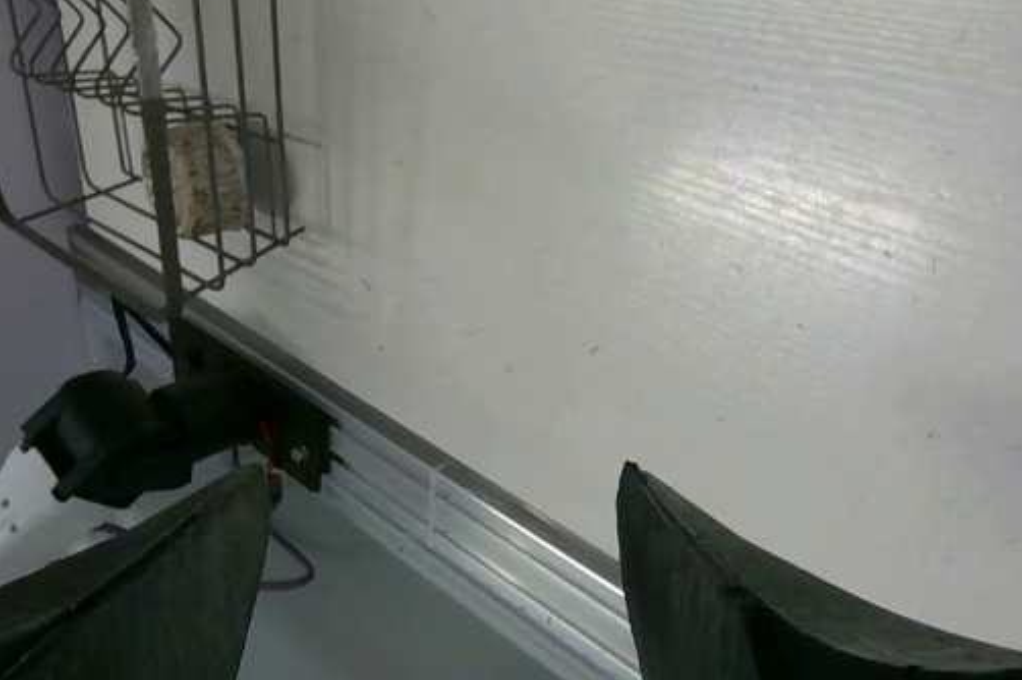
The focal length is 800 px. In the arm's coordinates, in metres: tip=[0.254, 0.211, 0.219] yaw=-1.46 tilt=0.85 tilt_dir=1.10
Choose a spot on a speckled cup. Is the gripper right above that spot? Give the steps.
Speckled cup: at (218, 174)
Spot straight below the gripper: (858, 254)
Offset right in the picture ≈ -0.352 m
Offset up in the picture ≈ -0.012 m (measured in the arm's xy plane; from this camera angle, the point appears above the landing spot)
Picture right, in the arm's axes = (cos(yaw), sin(yaw)) = (cos(-1.46), sin(-1.46)) = (0.111, -0.994)
Picture up, in the arm's axes = (-sin(yaw), cos(yaw)) = (0.994, 0.111)
Move = offset right × picture right + offset up × picture up = -0.352 × (0.111, -0.994) + (-0.012) × (0.994, 0.111) = (-0.051, 0.349) m
Goal = tip + move = (0.254, 0.211) + (-0.051, 0.349) = (0.203, 0.560) m
Distance to move = √((-0.051)² + 0.349²) = 0.353 m
Lined up (within 0.02 m)? 0.353 ≥ 0.02, so no
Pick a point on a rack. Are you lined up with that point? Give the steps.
Rack: at (149, 84)
Spot straight below the gripper: (858, 254)
Offset right in the picture ≈ -0.287 m
Offset up in the picture ≈ 0.047 m
Picture right, in the arm's axes = (cos(yaw), sin(yaw)) = (cos(-1.46), sin(-1.46)) = (0.111, -0.994)
Picture up, in the arm's axes = (-sin(yaw), cos(yaw)) = (0.994, 0.111)
Move = offset right × picture right + offset up × picture up = -0.287 × (0.111, -0.994) + 0.047 × (0.994, 0.111) = (0.015, 0.290) m
Goal = tip + move = (0.254, 0.211) + (0.015, 0.290) = (0.269, 0.501) m
Distance to move = √(0.015² + 0.290²) = 0.290 m
Lined up (within 0.02 m)? 0.290 ≥ 0.02, so no
